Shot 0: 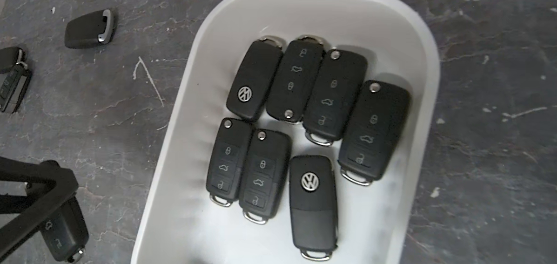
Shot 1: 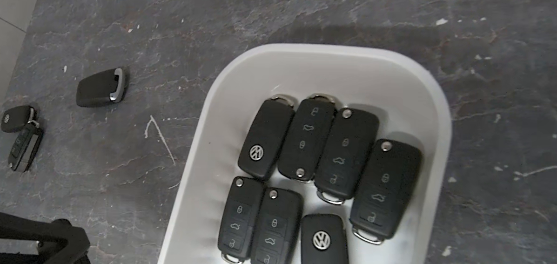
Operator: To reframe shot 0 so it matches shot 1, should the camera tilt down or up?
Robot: up
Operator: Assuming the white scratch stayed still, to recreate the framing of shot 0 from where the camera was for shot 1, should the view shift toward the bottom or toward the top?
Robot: toward the bottom
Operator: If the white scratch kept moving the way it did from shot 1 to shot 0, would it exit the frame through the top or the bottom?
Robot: the top
